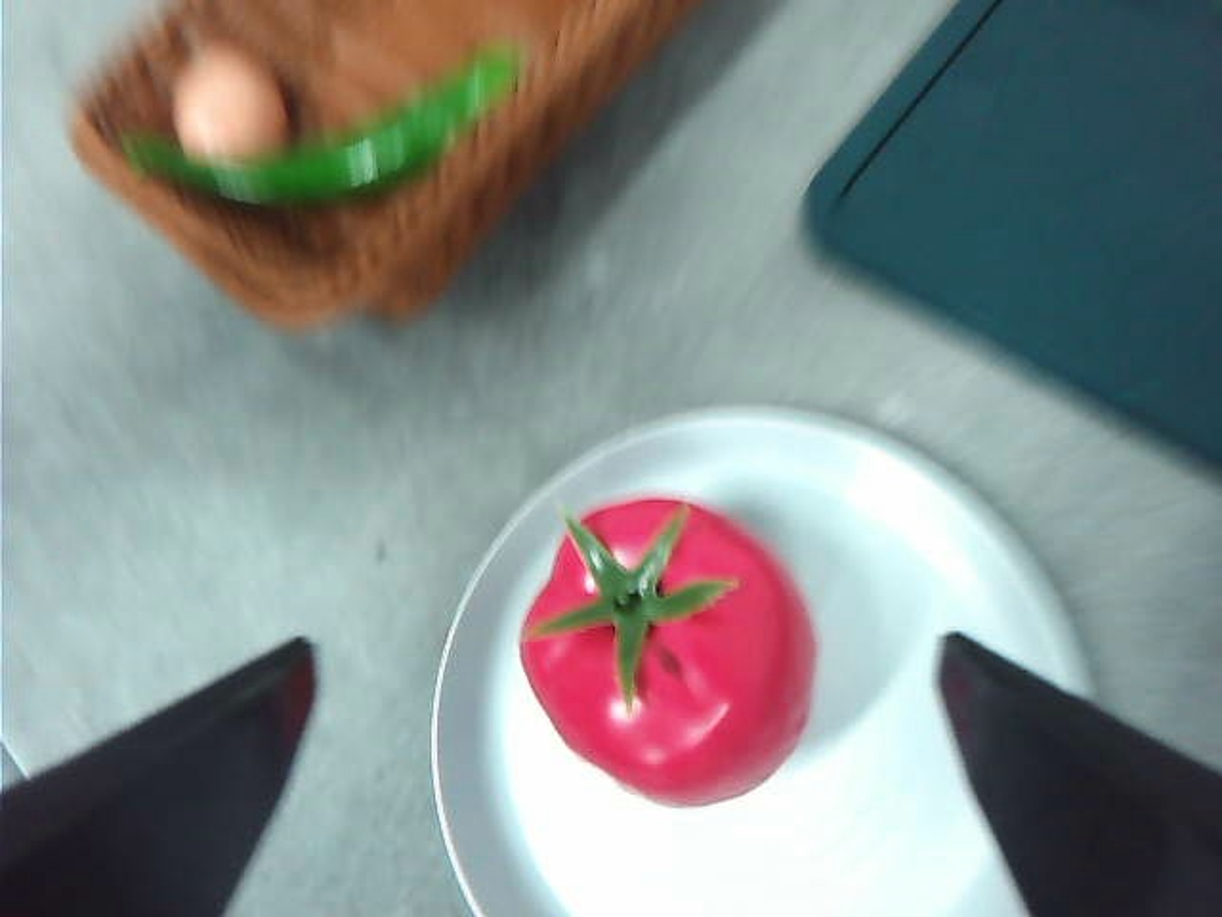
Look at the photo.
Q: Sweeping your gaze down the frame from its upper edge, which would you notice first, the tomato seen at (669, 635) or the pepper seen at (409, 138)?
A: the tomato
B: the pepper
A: B
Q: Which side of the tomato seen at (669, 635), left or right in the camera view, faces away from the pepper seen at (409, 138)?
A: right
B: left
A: A
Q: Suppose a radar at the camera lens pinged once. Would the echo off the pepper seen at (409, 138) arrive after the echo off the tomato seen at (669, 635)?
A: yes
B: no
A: A
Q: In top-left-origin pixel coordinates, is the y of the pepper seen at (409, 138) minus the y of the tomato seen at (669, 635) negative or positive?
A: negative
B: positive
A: A
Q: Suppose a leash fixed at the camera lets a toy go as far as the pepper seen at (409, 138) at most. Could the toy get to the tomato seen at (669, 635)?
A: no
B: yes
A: B
